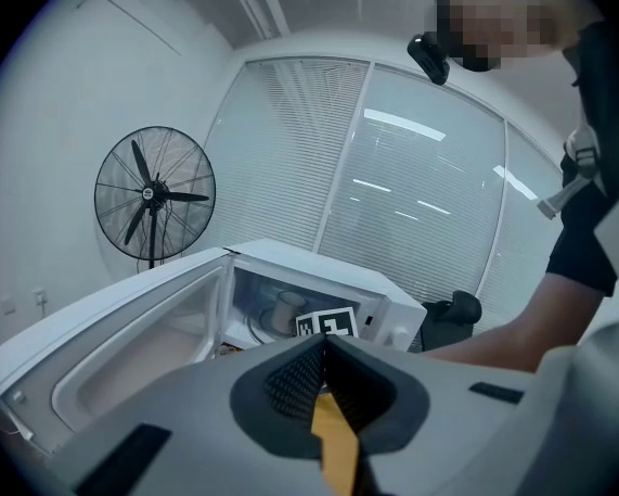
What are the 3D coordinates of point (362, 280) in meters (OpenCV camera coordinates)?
(0.129, 0.079, 0.380)

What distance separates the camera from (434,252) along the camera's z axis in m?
0.80

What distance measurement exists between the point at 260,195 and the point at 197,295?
864mm

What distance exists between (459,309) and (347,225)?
2.439 ft

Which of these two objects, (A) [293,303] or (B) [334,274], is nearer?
(B) [334,274]

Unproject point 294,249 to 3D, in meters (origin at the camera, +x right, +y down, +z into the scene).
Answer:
(-0.052, 0.003, 0.554)

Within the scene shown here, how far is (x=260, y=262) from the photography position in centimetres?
32.0

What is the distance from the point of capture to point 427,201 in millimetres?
787

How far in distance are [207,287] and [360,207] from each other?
0.82 metres

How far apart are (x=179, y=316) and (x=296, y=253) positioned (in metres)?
0.34

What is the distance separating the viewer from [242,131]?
99.0 cm

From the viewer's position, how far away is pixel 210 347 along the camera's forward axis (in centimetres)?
28.6

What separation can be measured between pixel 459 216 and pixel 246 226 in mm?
1320

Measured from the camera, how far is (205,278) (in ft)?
0.75

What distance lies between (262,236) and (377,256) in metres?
0.70

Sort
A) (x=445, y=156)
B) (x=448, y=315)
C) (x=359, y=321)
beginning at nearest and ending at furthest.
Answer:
1. (x=359, y=321)
2. (x=448, y=315)
3. (x=445, y=156)

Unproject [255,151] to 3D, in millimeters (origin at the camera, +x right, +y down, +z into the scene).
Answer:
(-361, -636, 980)

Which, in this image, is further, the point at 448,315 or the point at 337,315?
the point at 448,315

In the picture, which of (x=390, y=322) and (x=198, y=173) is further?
(x=198, y=173)

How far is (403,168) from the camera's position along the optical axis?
0.80m

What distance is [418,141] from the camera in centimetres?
76.7

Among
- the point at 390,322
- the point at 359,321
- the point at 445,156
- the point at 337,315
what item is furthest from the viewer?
the point at 445,156

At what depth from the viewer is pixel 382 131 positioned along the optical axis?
0.81 meters
